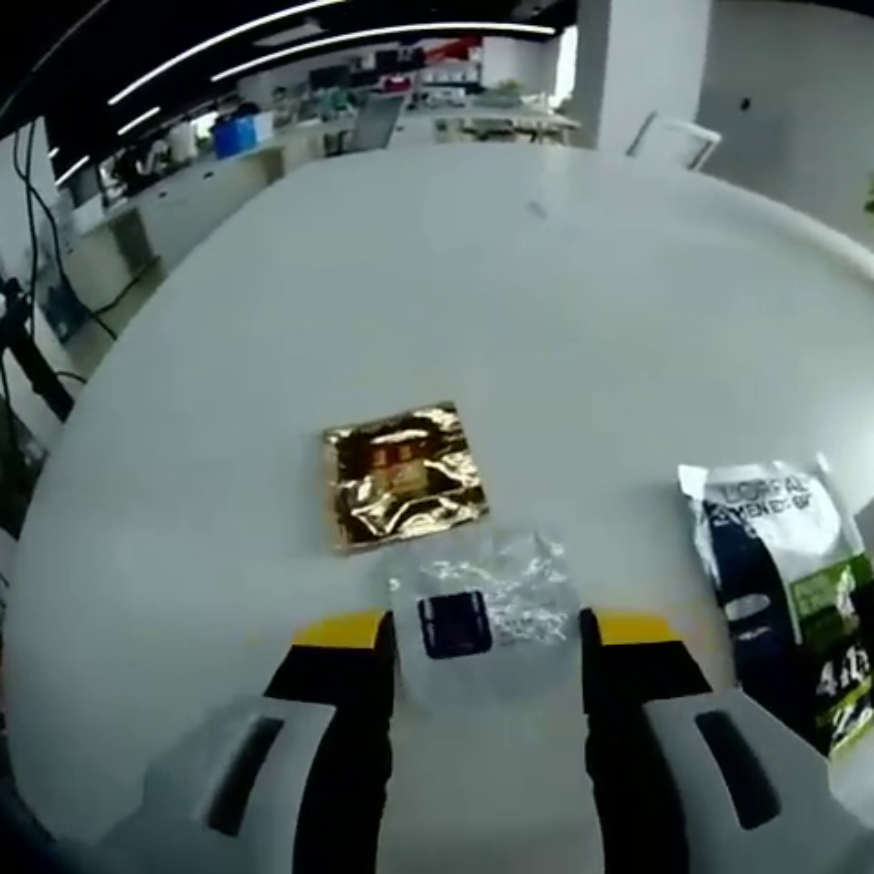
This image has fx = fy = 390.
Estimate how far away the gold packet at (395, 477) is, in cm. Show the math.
Real span ≈ 6.2 cm
Endpoints: (331, 492), (473, 459)
Span in the image = √((473 - 331)² + (492 - 459)²) = 146 px
Depth = focal length × real span / span in the image = 390 × 6.2 / 146 = 16.6 cm
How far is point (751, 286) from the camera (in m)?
0.282
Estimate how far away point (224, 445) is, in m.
0.168
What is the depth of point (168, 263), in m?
1.768
